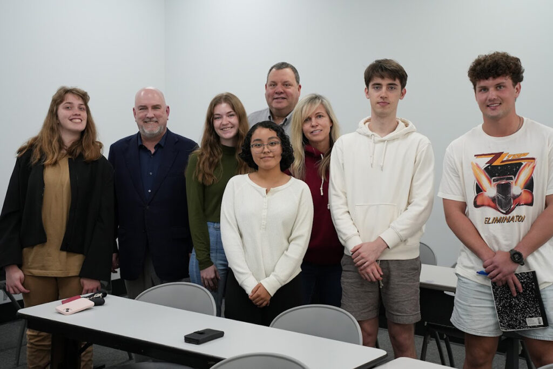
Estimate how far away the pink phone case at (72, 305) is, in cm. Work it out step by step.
Endpoints: (57, 312), (91, 301)
Actual size ≈ 17.3 cm
Size in pixels = sqrt((91 - 57)^2 + (312 - 301)^2) = 36 px
Focal length ≈ 530 px
Depth = focal length * actual size / size in pixels = 530 * 17.3 / 36 = 254.7 cm
